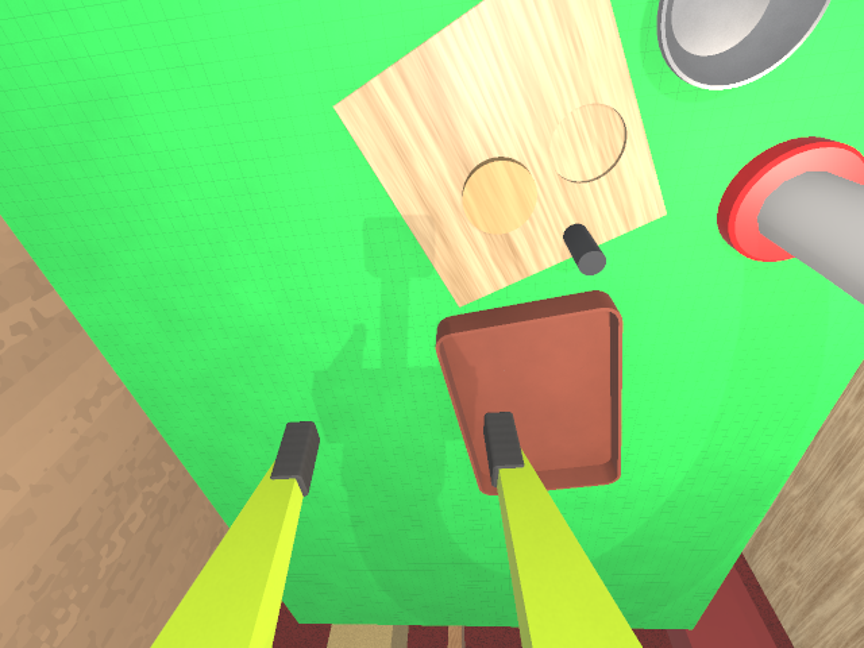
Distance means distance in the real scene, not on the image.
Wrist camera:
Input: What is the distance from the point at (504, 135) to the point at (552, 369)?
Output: Approximately 9.3 in.
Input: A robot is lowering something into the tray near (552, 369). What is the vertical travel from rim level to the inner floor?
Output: Approximately 1.0 in.
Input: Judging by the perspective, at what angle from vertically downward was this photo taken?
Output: Approximately 35°.
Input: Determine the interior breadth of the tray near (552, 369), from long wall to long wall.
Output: Approximately 6.3 in.
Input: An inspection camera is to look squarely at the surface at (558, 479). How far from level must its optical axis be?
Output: Approximately 1°.
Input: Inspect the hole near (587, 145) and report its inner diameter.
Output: Approximately 2.0 in.
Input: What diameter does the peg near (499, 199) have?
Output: Approximately 2.1 in.
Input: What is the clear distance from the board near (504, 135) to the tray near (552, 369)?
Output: Approximately 0.8 in.
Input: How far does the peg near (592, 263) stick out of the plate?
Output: Approximately 1.9 in.
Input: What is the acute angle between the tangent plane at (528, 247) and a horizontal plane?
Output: Approximately 0°.
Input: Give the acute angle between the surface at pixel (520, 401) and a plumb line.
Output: Approximately 90°.
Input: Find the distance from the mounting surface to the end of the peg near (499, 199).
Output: Approximately 0.4 in.
